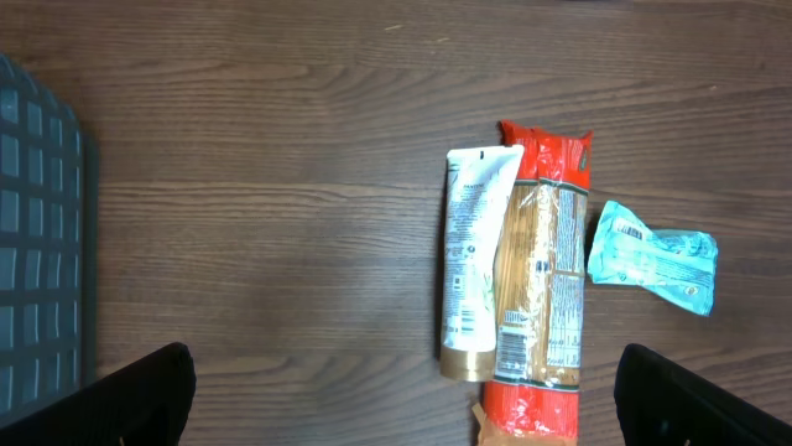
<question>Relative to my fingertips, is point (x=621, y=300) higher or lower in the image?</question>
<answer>higher</answer>
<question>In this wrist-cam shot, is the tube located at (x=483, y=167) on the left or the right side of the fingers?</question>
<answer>right</answer>
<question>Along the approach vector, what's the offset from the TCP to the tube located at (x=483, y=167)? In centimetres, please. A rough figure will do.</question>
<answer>29</answer>
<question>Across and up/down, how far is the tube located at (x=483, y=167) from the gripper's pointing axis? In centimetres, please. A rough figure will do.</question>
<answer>right 8 and down 5</answer>
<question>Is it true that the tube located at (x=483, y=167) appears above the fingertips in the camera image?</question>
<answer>yes</answer>
